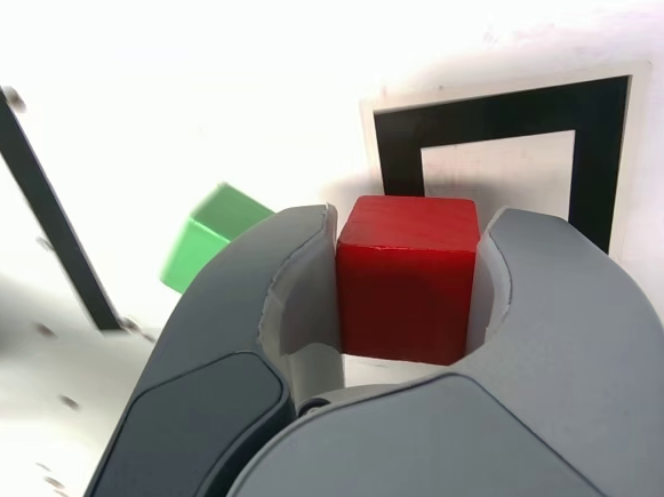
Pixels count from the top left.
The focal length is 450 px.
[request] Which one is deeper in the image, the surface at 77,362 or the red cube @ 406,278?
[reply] surface at 77,362
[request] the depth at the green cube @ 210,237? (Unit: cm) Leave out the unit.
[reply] 18.2
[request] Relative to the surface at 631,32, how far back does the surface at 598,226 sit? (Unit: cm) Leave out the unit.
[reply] 3.6
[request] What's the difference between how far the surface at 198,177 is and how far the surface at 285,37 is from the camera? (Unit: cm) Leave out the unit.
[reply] 3.6
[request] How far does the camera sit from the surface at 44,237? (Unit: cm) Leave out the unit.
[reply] 24.8
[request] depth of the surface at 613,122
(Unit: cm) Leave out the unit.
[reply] 17.5
